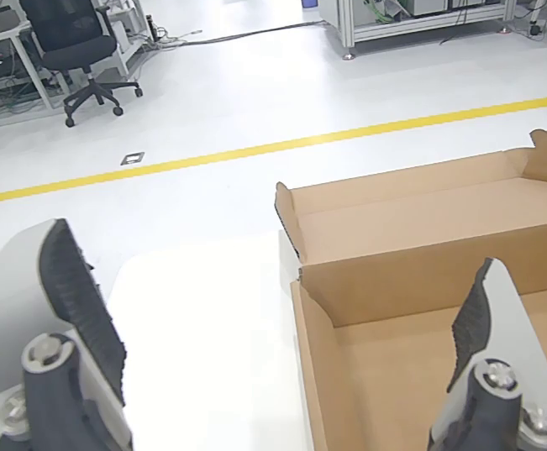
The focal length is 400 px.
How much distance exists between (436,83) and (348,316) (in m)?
2.510

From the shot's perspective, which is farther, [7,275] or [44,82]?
[44,82]

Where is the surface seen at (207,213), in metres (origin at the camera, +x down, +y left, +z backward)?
(-0.054, 0.302, -1.866)

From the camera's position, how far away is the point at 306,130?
2.303m

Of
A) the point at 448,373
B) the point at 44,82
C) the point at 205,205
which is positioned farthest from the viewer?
the point at 44,82

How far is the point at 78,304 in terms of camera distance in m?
0.096

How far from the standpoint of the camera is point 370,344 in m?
0.342

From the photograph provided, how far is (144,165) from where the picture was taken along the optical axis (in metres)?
2.337

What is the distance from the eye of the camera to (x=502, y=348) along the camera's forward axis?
3.38 inches

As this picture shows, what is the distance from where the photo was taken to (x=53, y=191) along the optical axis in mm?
2293

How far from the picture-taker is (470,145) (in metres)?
1.908

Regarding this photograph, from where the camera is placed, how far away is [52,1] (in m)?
2.884

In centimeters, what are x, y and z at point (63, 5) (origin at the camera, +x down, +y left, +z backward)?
(-160.5, 153.1, -290.7)

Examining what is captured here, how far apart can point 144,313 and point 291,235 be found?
186mm

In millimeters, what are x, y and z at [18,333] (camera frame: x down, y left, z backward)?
(23, 54, -82)

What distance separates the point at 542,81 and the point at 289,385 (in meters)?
2.672

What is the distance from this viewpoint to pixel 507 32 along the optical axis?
2952 millimetres

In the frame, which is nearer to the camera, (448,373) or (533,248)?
(448,373)

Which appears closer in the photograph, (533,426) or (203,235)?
(533,426)

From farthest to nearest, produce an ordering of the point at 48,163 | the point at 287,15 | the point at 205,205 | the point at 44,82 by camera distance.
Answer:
the point at 287,15 > the point at 44,82 > the point at 48,163 > the point at 205,205

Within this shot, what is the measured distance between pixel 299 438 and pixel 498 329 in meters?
0.254

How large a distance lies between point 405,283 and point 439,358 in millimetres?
67

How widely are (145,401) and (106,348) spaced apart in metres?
0.276
